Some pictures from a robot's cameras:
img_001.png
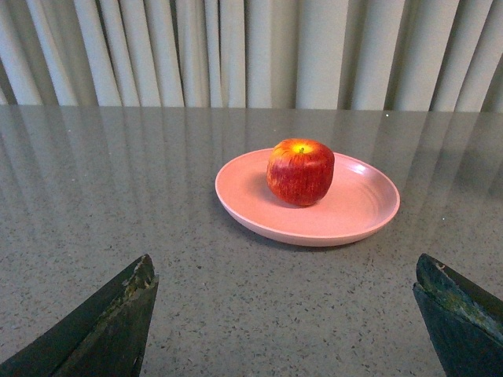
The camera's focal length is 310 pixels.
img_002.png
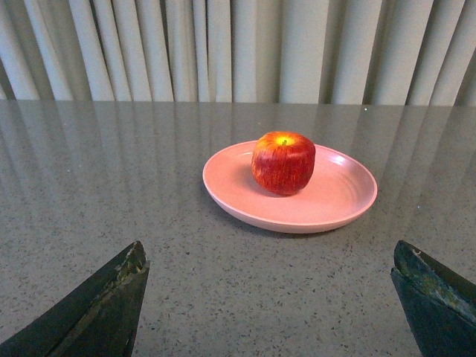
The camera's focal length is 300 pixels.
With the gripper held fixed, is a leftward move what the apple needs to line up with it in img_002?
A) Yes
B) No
A)
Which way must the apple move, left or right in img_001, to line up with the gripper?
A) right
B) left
B)
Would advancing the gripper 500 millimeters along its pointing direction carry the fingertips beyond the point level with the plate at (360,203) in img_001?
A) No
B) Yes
B)
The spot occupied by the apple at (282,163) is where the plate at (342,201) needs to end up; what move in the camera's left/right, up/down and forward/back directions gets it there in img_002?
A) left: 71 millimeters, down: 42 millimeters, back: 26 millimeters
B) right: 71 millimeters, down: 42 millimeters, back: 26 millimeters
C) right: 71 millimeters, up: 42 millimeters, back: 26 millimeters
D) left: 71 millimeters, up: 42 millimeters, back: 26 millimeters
D)
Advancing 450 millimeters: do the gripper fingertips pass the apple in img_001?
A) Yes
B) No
A)
